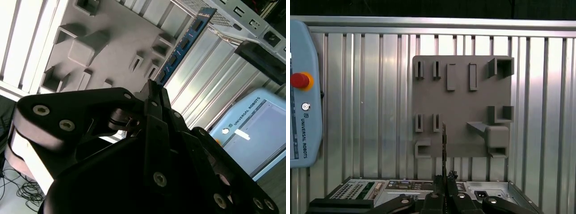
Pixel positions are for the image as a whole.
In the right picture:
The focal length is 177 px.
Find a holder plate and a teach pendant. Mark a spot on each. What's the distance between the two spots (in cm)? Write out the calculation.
Holder plate: pixel (460, 102), depth ≈ 37.3 cm
Teach pendant: pixel (304, 111), depth ≈ 34.3 cm
Offset across the image ≈ 31.2 cm
Depth offset = 37.3 − 34.3 = 3.0 cm
Total distance = √(offset across the image² + depth offset²) = √(31.2² + 3.0²) = 31.3 cm
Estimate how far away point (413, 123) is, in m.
0.377
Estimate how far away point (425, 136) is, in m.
0.375
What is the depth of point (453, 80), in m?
0.364
